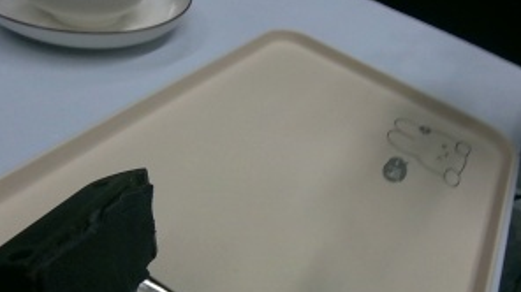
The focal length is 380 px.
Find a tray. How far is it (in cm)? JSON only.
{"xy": [330, 178], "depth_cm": 28.1}
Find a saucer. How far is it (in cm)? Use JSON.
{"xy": [43, 29], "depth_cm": 27.9}
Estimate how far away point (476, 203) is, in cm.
29.9
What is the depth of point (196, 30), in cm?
38.7
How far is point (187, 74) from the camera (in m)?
0.308
